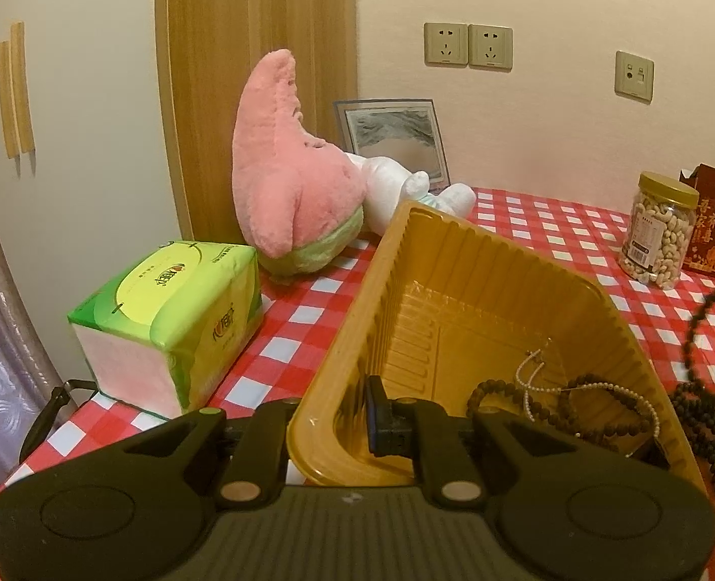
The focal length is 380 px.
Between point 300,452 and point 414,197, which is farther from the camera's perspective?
point 414,197

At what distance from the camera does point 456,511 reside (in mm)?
55

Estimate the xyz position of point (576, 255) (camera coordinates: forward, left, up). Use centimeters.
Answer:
(45.9, -30.4, 4.8)

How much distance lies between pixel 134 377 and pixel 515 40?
0.760m

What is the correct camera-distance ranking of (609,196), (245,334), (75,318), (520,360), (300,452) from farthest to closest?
(609,196) > (245,334) > (520,360) > (75,318) > (300,452)

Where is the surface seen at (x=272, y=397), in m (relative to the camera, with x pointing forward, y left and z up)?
(0.261, 0.061, -0.078)

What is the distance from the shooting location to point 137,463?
0.199 ft

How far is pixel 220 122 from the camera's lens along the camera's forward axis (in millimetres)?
349

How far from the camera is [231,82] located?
346mm

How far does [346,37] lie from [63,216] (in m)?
0.578

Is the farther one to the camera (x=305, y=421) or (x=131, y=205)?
(x=131, y=205)

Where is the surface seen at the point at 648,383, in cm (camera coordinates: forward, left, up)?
(17.9, -18.2, -5.8)

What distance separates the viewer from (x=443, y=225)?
0.293m

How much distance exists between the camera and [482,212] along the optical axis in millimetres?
592

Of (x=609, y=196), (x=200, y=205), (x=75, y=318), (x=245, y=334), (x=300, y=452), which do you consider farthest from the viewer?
(x=609, y=196)

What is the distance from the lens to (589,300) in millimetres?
271

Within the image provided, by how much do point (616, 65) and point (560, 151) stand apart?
0.225 m

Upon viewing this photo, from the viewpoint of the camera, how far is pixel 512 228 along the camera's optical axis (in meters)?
0.536

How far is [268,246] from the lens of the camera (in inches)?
12.22

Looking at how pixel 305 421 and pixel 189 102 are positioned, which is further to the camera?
pixel 189 102

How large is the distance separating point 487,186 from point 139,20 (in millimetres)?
662

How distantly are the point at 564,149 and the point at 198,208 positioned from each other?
2.130 feet

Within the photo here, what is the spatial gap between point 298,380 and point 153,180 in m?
0.249
